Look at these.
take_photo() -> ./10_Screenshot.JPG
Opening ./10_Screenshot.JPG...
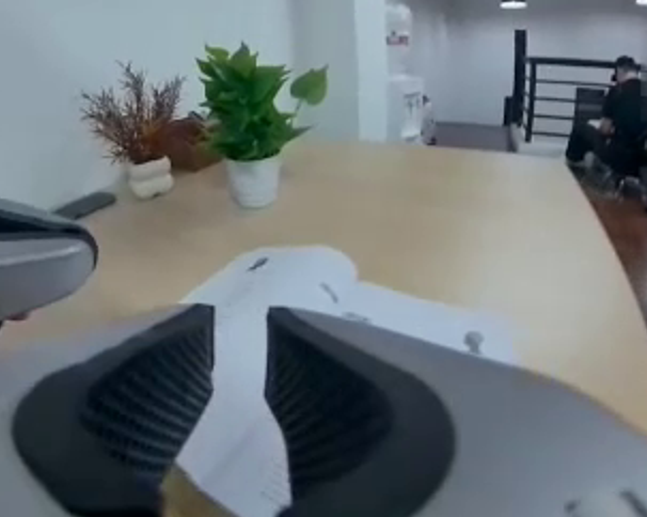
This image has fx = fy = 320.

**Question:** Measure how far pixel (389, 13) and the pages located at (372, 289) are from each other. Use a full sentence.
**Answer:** The distance separating pixel (389, 13) and the pages located at (372, 289) is roughly 2006 mm.

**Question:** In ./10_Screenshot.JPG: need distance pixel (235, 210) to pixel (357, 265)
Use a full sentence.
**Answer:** In the real scene, pixel (235, 210) and pixel (357, 265) are separated by 263 mm, point to point.

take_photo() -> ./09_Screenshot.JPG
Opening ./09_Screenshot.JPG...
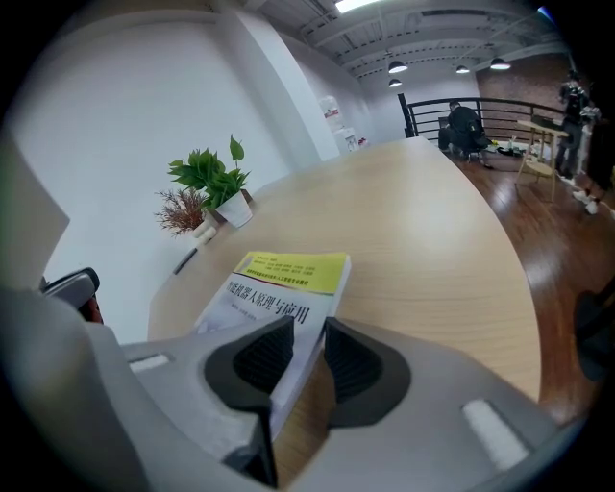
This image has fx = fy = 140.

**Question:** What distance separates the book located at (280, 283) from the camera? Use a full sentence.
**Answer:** Relative to the camera, the book located at (280, 283) sits at a depth of 159 mm.

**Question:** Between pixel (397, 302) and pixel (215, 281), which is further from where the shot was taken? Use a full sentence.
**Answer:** Depth comparison of pixel (215, 281) and pixel (397, 302): the farther is pixel (215, 281).

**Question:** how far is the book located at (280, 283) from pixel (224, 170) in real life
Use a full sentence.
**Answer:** A string stretched from pixel (224, 170) to the book located at (280, 283) would measure 463 mm.

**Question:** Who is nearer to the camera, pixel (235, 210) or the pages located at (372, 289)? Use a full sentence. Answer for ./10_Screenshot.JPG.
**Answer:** Out of pixel (235, 210) and the pages located at (372, 289), closest to the camera is the pages located at (372, 289).

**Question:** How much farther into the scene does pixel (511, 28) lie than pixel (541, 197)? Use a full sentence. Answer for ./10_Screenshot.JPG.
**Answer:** Pixel (511, 28) is more remote from the camera than pixel (541, 197) by 3461 mm.

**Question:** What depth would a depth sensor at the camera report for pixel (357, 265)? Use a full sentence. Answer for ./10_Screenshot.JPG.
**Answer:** From the lens, pixel (357, 265) is about 452 mm away.

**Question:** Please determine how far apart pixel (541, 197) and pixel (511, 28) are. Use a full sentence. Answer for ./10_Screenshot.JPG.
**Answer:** From pixel (541, 197) to pixel (511, 28) it is 5465 mm.

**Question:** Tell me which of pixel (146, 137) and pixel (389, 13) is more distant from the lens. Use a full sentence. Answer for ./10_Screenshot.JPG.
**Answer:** Of pixel (146, 137) and pixel (389, 13), the more distant from the viewpoint is pixel (389, 13).

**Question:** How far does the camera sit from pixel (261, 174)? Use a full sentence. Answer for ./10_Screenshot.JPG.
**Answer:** From where the picture was taken, pixel (261, 174) is about 544 mm away.

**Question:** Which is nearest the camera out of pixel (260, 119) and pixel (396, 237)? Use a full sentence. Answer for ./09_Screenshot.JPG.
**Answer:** Comparing pixel (260, 119) and pixel (396, 237), the smaller distance from the camera belongs to pixel (396, 237).

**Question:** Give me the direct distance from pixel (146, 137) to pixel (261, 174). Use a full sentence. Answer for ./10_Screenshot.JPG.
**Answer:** Taking depth into account, pixel (146, 137) and pixel (261, 174) are 250 mm apart.

